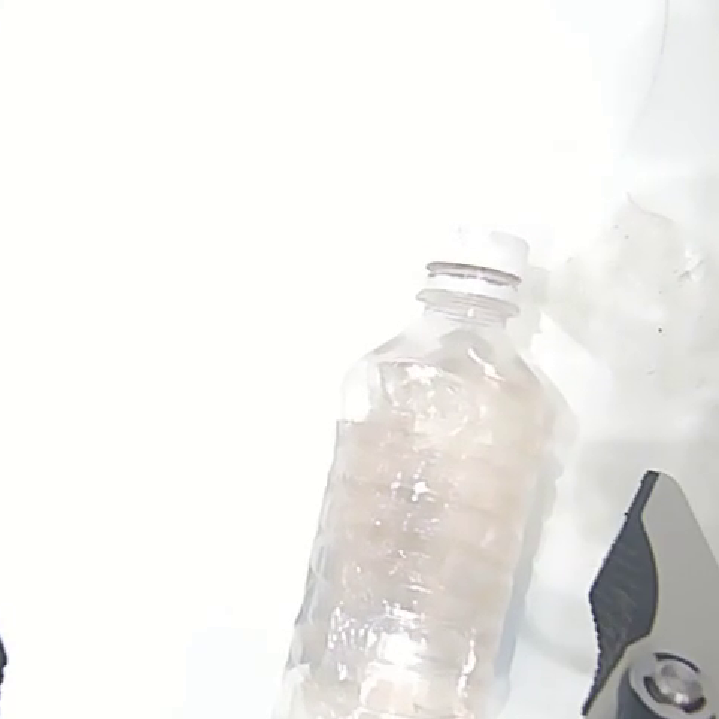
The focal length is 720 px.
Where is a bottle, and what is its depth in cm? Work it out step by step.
Location: (439, 463)
Opposite edges: (323, 503), (525, 545)
Apparent size = sqrt((525 - 323)^2 + (545 - 503)^2) = 206 px
Physical size ≈ 6.3 cm
Distance = focal length * physical size / apparent size = 720 * 6.3 / 206 = 22.0 cm
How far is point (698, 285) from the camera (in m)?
0.227
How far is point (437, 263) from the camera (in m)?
0.214
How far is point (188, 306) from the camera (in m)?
0.293
